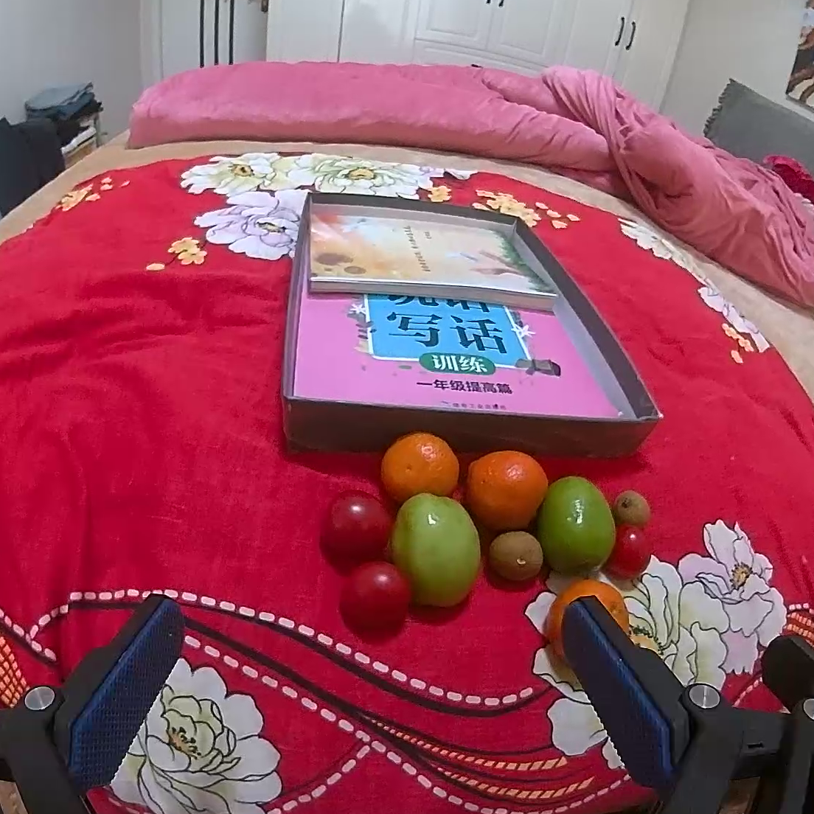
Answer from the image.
Input: Check which of the pink quilt at column 569, row 122 and the red flowered blanket at column 82, row 444 is farther from the camera.
Output: The pink quilt.
Input: What does the red tomato at column 377, row 594 measure across?
Output: 0.028 m.
